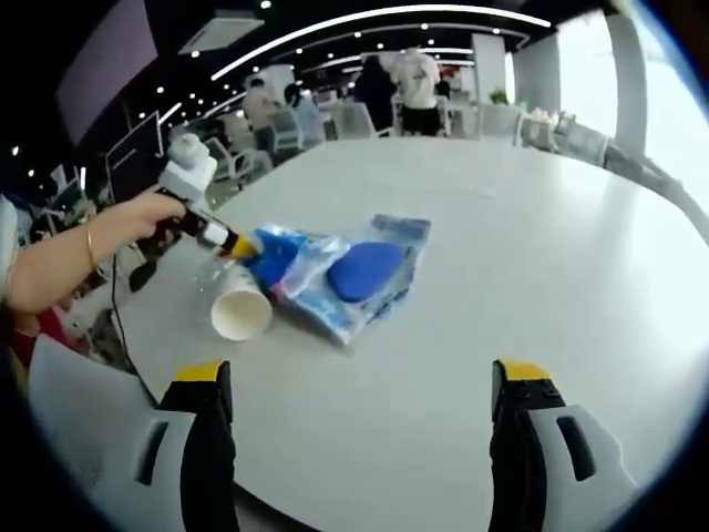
(1) Is it the case that the spot at pixel (x=338, y=298) is closer to the camera than the cup at pixel (x=242, y=309)?
Solution: No.
(2) camera to the spot at pixel (x=392, y=110) distance pls
Round it. Tell me briefly.
Solution: Around 223cm.
(3) The spot at pixel (x=201, y=227) further away than the spot at pixel (x=515, y=394)?
Solution: Yes.
(4) Determine the additional camera distance of the spot at pixel (x=367, y=382) over the spot at pixel (x=221, y=386). Round it. Tell me briefly.
Solution: By about 12cm.
(5) Distance of the cup at pixel (x=242, y=309) relative to the spot at pixel (x=221, y=386)? Round it. Tell me briefly.
Solution: Straight line: 17cm.
(6) How far does the spot at pixel (x=397, y=115) lie from the point of view of this shot? Round it. Tell me briefly.
Solution: 228cm, roughly.
(7) What's the length of the vector from the spot at pixel (x=367, y=382) to the spot at pixel (x=392, y=110)? Round it. Answer in a sentence.
Solution: I'd say 275cm.
